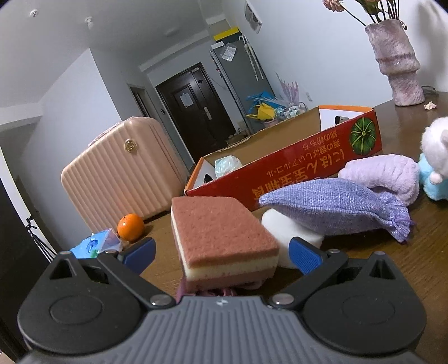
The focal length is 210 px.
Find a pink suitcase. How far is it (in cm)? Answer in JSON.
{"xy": [120, 174], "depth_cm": 43.7}
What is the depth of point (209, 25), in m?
2.85
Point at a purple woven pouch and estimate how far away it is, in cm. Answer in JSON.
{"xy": [330, 207], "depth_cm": 12.7}
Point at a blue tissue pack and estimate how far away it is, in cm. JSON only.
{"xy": [95, 244], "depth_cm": 33.3}
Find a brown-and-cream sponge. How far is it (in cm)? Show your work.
Pixel: (221, 238)
Edges: (175, 245), (276, 240)
Size in pixels = √((276 - 175)² + (245 - 240)²) = 101 px
Physical size ≈ 7.3 cm
Distance = focal length · physical size / size in pixels = 210 · 7.3 / 101 = 15.2 cm
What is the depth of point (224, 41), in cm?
248.7
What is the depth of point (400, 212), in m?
0.13
